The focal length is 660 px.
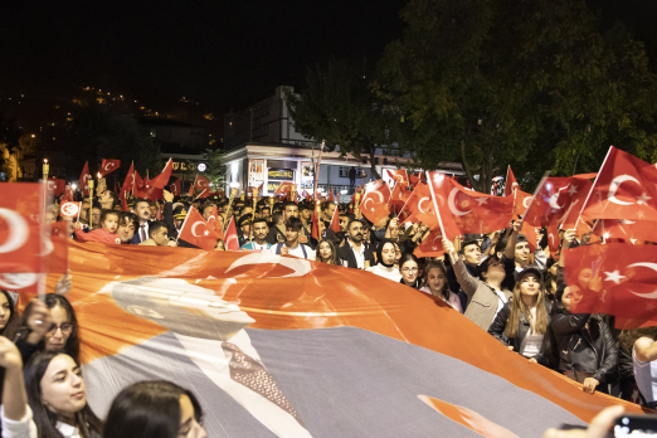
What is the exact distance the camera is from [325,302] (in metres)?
4.56

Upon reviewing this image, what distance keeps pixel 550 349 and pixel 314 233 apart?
715cm

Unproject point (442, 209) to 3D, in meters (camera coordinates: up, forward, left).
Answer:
(0.10, 6.96, -1.19)

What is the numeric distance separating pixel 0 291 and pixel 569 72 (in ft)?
61.1

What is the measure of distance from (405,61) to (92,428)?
62.1 feet

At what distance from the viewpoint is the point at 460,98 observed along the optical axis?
20.5m

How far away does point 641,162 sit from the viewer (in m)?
6.06

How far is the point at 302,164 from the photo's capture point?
59.2m

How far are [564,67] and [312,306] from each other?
1716 cm

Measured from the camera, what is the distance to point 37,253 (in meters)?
3.12

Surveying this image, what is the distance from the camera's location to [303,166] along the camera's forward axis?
194ft

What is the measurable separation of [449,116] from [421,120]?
3.03 feet

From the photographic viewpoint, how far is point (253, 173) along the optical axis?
5815 centimetres

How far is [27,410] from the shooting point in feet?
8.40

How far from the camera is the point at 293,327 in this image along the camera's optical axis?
4.29 m

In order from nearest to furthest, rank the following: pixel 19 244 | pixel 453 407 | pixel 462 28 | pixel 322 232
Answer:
pixel 19 244
pixel 453 407
pixel 322 232
pixel 462 28

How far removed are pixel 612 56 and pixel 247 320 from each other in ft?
61.2

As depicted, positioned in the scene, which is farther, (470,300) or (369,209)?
(369,209)

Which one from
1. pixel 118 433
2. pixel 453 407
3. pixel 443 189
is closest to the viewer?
pixel 118 433

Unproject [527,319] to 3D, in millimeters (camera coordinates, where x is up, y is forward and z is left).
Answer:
(-872, 5776, -1738)

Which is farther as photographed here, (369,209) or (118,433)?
(369,209)

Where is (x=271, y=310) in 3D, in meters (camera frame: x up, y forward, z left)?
(-0.60, 4.38, 0.38)

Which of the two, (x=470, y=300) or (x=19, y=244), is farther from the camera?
(x=470, y=300)
